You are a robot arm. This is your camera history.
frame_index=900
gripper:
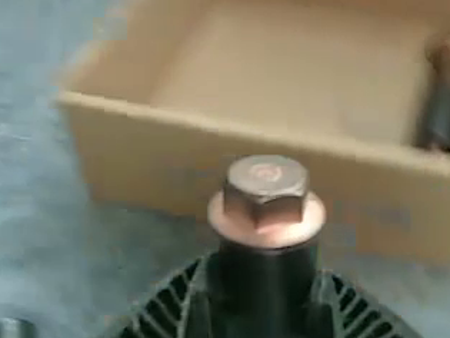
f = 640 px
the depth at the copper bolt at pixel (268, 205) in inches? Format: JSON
{"answer_in": 4}
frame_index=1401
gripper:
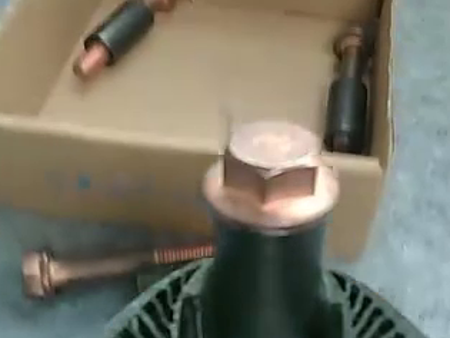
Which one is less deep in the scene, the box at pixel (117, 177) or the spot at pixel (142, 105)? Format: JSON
{"answer": "box at pixel (117, 177)"}
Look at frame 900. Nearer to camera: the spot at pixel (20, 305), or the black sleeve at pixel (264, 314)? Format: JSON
{"answer": "black sleeve at pixel (264, 314)"}
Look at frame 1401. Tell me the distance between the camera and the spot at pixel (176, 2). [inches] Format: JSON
{"answer_in": 14}
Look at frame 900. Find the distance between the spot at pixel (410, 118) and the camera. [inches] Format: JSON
{"answer_in": 10}
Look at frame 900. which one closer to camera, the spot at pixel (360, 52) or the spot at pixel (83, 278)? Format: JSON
{"answer": "spot at pixel (83, 278)"}
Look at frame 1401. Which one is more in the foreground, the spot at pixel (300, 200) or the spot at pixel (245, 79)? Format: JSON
{"answer": "spot at pixel (300, 200)"}
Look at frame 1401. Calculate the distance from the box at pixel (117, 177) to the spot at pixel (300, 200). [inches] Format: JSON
{"answer_in": 6}
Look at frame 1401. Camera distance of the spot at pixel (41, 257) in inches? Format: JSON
{"answer_in": 9}
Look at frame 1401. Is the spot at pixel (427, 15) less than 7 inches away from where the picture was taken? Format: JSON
{"answer": false}
